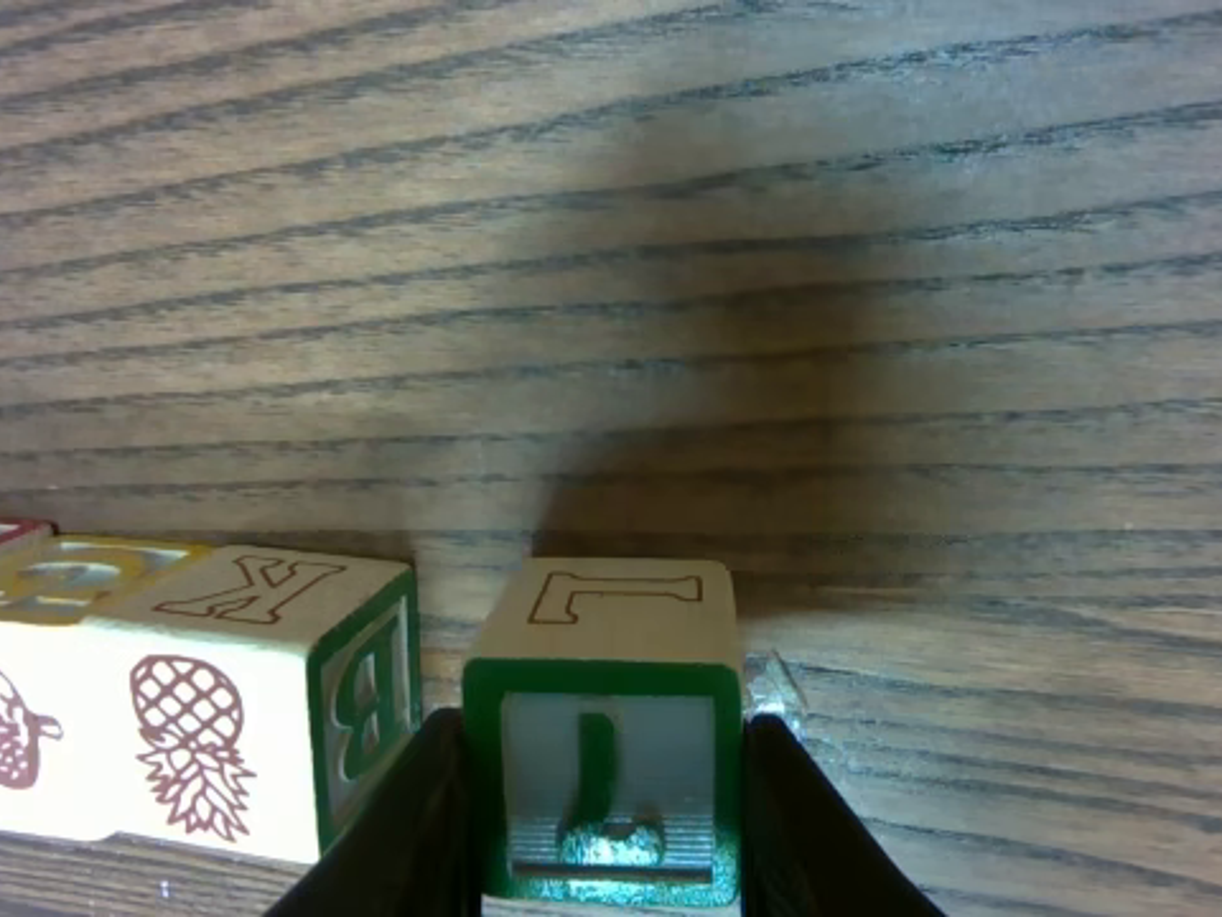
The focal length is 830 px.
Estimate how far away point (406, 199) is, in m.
0.109
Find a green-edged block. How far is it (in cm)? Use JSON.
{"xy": [607, 874], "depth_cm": 8.3}
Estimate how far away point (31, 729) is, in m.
0.103
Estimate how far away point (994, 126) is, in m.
0.096
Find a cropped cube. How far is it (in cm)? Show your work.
Pixel: (602, 673)
Edge pixels: (467, 732), (739, 732)
Span in pixels = 739 - 467 = 272 px
Physical span ≈ 2.7 cm
Depth = focal length · physical span / span in pixels = 830 · 2.7 / 272 = 8.2 cm
